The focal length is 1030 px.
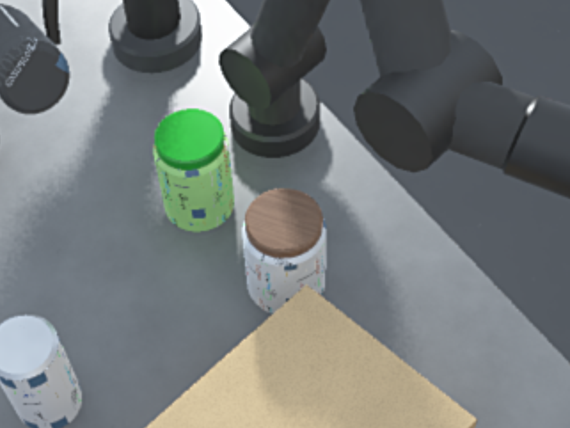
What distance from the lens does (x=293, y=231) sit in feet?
3.099

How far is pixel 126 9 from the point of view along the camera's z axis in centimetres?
117.9

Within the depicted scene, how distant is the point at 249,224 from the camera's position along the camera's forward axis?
0.950 metres

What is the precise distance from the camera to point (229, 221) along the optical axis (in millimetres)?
1097

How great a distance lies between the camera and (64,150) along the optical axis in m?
1.158

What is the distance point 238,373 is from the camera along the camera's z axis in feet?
3.007

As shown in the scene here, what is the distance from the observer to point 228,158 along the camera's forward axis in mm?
1031

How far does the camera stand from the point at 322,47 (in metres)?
1.072

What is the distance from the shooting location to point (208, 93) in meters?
1.199
